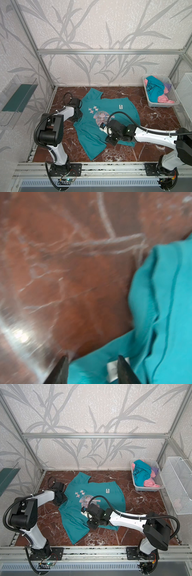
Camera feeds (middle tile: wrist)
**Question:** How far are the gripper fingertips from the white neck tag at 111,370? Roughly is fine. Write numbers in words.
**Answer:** Two centimetres

